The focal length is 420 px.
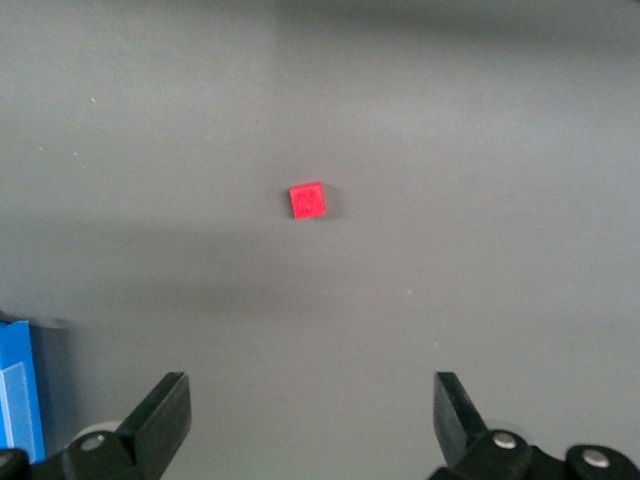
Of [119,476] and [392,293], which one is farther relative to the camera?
[392,293]

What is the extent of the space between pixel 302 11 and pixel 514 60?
0.253 metres

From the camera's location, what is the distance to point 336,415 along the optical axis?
0.598 meters

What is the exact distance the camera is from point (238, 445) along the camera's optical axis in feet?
2.016

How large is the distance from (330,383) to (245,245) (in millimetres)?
229

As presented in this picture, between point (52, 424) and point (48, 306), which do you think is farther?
point (52, 424)

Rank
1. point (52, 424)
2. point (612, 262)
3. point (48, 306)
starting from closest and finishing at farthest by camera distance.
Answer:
point (612, 262), point (48, 306), point (52, 424)

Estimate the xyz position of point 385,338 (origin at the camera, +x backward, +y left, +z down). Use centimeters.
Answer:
(-56.7, -9.0, 13.5)

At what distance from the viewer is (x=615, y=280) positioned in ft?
1.761

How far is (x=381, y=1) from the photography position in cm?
46.9

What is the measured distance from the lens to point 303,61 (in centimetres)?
48.7

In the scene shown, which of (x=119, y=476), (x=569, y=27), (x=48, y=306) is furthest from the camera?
(x=48, y=306)

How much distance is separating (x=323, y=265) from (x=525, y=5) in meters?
0.387

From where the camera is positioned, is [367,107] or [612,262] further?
[612,262]

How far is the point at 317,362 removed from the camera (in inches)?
22.78

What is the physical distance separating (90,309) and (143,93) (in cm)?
29.7

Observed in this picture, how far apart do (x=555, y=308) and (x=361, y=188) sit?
0.308 metres

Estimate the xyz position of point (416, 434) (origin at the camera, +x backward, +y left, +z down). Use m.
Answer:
(-0.601, -0.141, 0.284)

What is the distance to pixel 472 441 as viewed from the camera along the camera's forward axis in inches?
4.27

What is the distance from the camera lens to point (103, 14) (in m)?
0.483

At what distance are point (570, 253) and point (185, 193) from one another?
501 millimetres

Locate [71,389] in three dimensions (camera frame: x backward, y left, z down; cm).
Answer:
(-60.1, 35.6, 21.4)

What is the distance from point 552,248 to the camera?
52.9 cm
